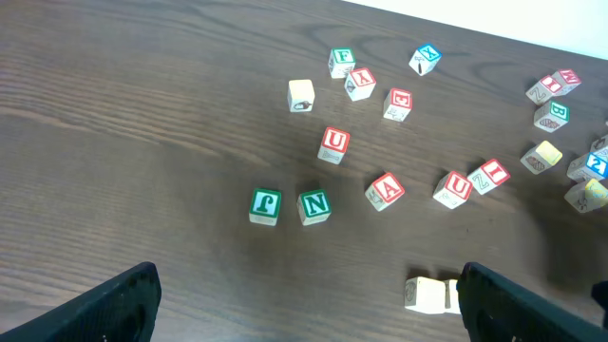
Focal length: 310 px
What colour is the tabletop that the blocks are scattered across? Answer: The tabletop is a greyish brown with a wood grain look.
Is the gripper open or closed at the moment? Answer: The gripper is open, with its two dark fingers spread wide apart.
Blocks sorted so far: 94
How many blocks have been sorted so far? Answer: So far, 94 blocks have been sorted.
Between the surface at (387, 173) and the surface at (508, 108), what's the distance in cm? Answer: 26.9
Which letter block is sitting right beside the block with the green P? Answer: The block with a green N on top is right beside it.
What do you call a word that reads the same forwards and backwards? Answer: A word that reads the same in both directions is called a palindrome.
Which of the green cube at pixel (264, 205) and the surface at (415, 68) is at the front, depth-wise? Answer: green cube at pixel (264, 205)
